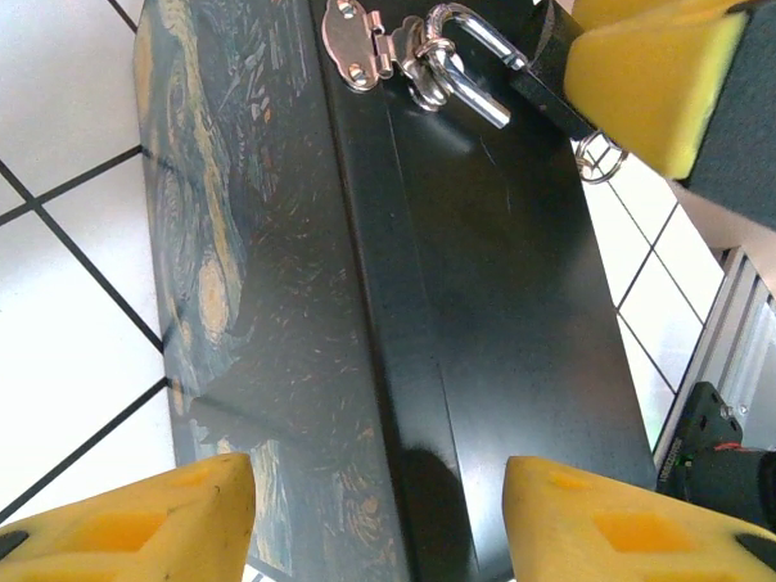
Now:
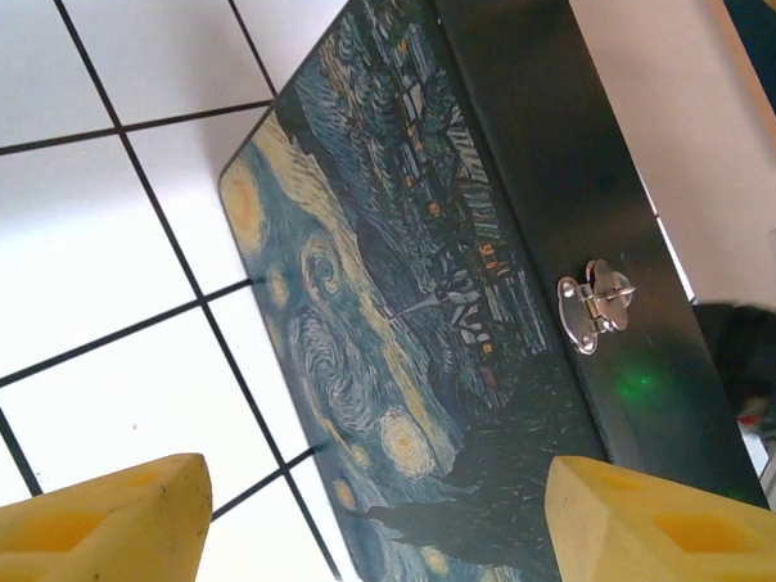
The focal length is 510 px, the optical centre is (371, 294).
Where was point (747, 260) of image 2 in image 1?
hidden
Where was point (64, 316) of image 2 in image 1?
out of view
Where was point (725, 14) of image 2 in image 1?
out of view
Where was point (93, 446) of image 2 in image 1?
out of view
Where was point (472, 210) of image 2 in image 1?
out of view
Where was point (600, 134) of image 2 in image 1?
out of view
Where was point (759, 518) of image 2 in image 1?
on the gripper
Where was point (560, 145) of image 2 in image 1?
out of view
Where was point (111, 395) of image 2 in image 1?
out of view
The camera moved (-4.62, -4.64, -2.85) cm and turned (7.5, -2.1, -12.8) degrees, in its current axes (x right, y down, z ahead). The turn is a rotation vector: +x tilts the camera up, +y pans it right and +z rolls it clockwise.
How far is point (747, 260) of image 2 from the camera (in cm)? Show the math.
Match in image 1: hidden, so can't triangulate
Depth by eye ≈ 54.9 cm
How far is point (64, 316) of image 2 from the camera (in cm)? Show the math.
Match in image 1: out of view, so can't triangulate
Depth by eye ≈ 23.4 cm
